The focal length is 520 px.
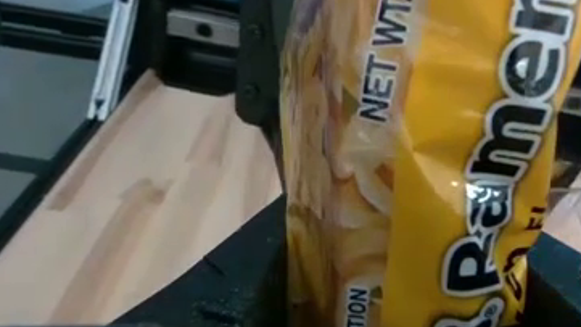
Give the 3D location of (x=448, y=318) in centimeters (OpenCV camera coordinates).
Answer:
(2.1, 2.0, 6.7)

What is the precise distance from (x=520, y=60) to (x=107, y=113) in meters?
0.554

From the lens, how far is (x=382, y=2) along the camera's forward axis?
0.067 m

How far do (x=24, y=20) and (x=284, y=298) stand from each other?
2.374ft

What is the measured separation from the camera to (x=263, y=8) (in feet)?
0.578

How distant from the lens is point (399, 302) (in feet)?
0.225

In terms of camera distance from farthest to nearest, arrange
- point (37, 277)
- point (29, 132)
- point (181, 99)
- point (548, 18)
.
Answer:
point (29, 132) → point (181, 99) → point (37, 277) → point (548, 18)

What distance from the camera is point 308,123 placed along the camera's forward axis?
0.086 metres

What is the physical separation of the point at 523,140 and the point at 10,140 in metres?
1.857

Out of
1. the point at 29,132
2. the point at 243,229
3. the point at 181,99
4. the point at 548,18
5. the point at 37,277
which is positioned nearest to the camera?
the point at 548,18

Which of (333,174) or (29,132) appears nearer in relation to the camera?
(333,174)

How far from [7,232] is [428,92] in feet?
1.477

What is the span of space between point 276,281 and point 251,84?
124 millimetres

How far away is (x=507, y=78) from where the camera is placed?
0.203 feet

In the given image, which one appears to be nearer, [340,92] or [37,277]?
[340,92]

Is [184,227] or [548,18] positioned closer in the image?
[548,18]

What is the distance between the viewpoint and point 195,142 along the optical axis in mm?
547

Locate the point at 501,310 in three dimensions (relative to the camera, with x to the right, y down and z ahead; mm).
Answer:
(28, 19, 68)

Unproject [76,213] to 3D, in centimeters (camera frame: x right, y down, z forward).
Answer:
(-17.8, 4.1, 46.2)

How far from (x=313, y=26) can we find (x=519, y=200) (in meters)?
0.044

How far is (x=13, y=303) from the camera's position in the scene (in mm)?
392

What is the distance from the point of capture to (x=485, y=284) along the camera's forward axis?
66 millimetres

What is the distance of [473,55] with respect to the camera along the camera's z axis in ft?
0.204
